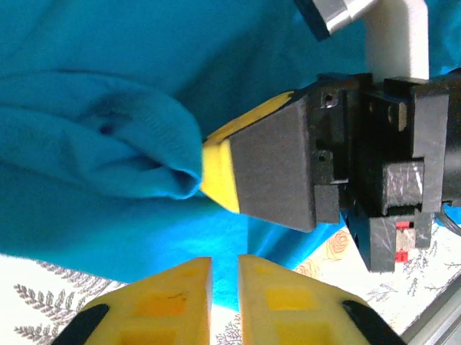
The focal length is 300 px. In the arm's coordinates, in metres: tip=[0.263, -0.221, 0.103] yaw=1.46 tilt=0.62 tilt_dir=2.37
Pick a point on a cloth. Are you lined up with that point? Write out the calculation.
Cloth: at (106, 76)
Going straight down, the gripper lands at: (170, 230)
Gap right in the image ≈ -0.032 m
Gap up in the image ≈ 0.081 m
Image right, in the arm's axes = (cos(yaw), sin(yaw)) = (cos(1.46), sin(1.46)) = (0.111, 0.994)
Image up, in the arm's axes = (-sin(yaw), cos(yaw)) = (-0.994, 0.111)
Move = gap right × image right + gap up × image up = -0.032 × (0.111, 0.994) + 0.081 × (-0.994, 0.111) = (-0.084, -0.023) m
Goal = tip + move = (0.263, -0.221) + (-0.084, -0.023) = (0.179, -0.244) m
Length of the move = √((-0.084)² + (-0.023)²) = 0.087 m
Lined up (within 0.02 m)? 0.087 ≥ 0.02, so no
